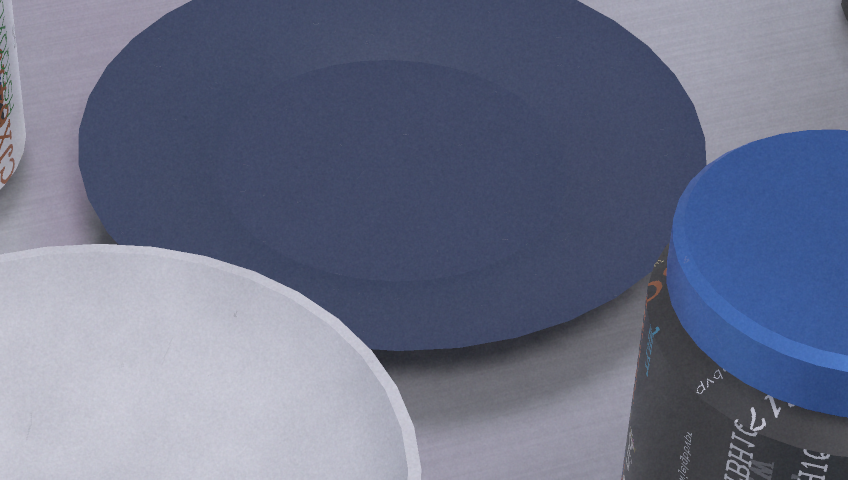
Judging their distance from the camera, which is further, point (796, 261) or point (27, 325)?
point (27, 325)

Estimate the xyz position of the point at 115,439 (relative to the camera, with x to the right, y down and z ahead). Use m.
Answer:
(-0.077, 0.050, 0.549)

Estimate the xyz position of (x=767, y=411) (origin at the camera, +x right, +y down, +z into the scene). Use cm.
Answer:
(6.3, 3.1, 40.0)

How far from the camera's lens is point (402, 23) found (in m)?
0.682

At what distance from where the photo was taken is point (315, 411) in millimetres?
536

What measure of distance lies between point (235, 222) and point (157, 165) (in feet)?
0.096

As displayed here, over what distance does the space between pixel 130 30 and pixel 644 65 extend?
0.530ft

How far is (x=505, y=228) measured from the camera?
0.618 m

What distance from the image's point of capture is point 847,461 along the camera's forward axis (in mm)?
397

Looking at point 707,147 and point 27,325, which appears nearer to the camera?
point 27,325

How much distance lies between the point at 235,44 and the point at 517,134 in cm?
9.1

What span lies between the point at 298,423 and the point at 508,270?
0.292ft

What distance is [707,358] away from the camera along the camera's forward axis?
16.07 inches

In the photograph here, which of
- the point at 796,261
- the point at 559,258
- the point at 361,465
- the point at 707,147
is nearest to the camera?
the point at 796,261

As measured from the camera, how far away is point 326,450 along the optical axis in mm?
531

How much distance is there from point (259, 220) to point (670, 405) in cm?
22.3

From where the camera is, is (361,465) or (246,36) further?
(246,36)

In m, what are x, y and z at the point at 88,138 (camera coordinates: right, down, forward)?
(-0.095, -0.029, 0.624)

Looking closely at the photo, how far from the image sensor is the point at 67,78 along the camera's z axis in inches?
26.39

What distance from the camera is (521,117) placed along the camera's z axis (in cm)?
65.7

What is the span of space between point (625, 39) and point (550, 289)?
0.378 feet

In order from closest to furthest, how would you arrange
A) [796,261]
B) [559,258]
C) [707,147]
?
[796,261] < [559,258] < [707,147]

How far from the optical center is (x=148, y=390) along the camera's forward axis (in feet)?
1.815
